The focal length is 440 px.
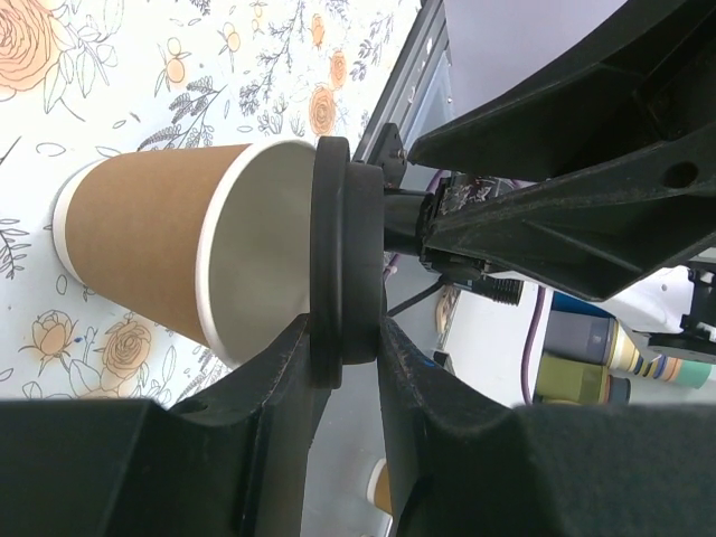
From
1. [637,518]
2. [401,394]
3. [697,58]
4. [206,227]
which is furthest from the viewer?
[697,58]

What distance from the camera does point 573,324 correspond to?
235.6 centimetres

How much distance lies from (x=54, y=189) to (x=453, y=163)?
0.166m

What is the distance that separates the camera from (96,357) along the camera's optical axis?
0.203 meters

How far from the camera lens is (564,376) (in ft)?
7.458

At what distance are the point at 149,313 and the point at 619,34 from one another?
7.74 inches

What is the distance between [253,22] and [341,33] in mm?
110

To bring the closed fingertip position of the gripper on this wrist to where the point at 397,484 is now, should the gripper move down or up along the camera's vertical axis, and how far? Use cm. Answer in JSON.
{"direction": "down", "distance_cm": 2.3}

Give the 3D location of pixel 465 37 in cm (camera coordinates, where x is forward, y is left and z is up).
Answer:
(56.5, -15.2, 30.5)

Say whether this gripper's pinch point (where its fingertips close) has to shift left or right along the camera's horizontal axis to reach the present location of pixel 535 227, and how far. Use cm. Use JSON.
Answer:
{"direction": "right", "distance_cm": 6.8}

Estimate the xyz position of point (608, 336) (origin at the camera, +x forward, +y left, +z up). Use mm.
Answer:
(2237, -1331, -327)

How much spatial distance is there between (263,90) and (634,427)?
28.3 cm

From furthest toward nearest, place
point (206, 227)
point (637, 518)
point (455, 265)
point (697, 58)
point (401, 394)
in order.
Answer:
1. point (455, 265)
2. point (697, 58)
3. point (206, 227)
4. point (401, 394)
5. point (637, 518)

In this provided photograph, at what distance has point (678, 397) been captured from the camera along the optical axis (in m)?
2.246

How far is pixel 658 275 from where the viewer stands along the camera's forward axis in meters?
0.399

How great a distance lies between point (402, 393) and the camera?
82mm

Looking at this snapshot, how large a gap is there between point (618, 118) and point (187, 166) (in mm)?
170

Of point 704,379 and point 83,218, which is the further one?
point 704,379

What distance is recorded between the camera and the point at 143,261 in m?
0.137

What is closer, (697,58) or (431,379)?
(431,379)

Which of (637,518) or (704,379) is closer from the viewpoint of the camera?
(637,518)

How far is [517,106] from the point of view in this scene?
6.74 inches

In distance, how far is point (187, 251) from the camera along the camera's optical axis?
124mm

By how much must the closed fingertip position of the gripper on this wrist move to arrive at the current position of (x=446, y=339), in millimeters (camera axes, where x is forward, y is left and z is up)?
(764, -205, -121)

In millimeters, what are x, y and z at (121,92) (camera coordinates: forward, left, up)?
(192, 101, 80)

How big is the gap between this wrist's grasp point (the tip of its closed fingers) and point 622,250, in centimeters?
10.7
